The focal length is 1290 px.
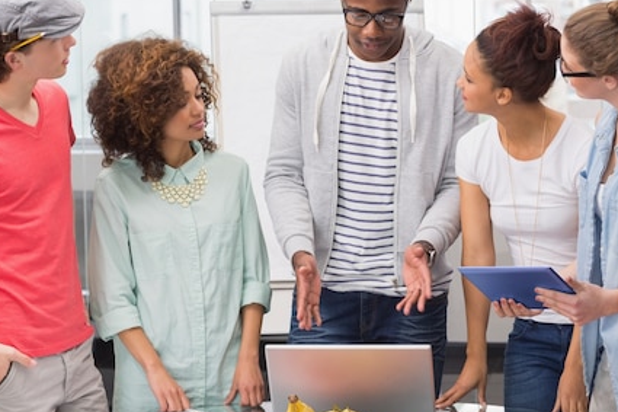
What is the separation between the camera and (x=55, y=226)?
8.92 ft

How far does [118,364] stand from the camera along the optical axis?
2.84 meters

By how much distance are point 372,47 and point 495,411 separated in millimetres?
895

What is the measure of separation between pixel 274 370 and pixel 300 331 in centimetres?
69

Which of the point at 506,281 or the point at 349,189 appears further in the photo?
the point at 349,189

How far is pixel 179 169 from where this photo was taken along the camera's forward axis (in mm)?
2895

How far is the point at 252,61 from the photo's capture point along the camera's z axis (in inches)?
209

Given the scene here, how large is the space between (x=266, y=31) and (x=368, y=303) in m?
2.46

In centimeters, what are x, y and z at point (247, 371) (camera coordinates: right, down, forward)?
(-13, 36, 280)

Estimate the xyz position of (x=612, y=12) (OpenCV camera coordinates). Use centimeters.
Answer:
(59, -38, 249)

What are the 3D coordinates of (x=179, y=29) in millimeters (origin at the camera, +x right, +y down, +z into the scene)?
(-643, -875, 6405)

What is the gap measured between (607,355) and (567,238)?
0.37 metres

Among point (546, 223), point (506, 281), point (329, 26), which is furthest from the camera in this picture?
point (329, 26)

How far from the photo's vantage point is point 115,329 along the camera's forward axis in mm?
2774

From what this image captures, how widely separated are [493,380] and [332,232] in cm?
296

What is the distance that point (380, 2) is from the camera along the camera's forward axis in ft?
9.46

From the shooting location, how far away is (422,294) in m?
2.86

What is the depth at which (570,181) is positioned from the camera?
110 inches

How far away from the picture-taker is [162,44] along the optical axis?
2916 mm

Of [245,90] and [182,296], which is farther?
[245,90]

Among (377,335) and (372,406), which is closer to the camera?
(372,406)

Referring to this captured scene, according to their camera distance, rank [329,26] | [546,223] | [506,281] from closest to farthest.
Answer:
[506,281] < [546,223] < [329,26]

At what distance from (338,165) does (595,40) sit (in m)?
0.78
